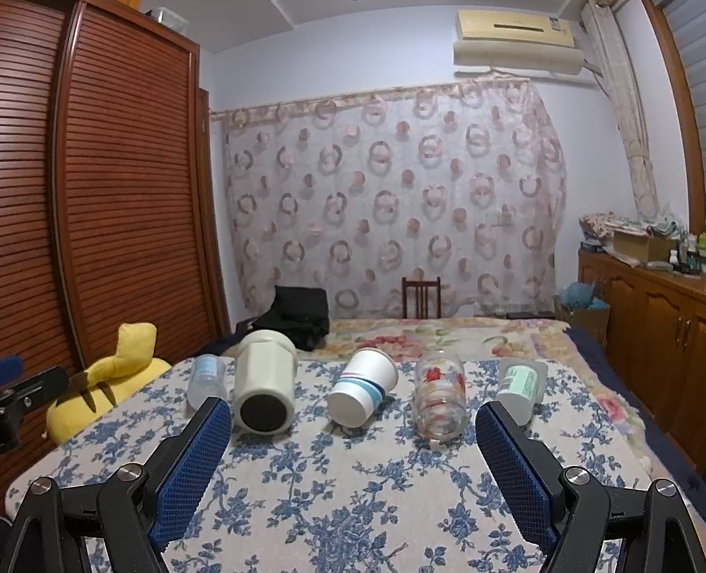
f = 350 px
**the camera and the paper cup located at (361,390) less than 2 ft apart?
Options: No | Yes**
Yes

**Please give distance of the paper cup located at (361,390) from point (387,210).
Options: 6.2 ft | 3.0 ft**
6.2 ft

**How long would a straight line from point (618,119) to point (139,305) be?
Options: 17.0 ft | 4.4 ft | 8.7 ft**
8.7 ft

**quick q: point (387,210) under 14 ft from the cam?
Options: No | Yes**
Yes

